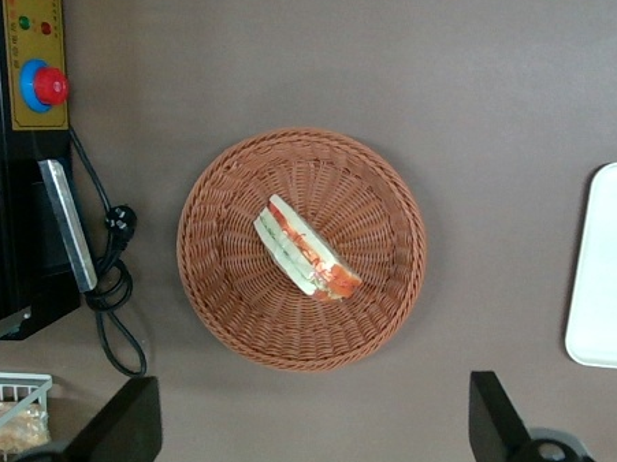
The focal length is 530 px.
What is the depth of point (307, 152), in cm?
63.1
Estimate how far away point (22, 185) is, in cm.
57.1
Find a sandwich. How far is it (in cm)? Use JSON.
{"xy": [308, 249], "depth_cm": 57.0}
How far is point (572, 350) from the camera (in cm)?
68.6
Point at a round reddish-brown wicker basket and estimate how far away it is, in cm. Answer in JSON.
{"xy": [223, 282], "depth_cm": 66.4}
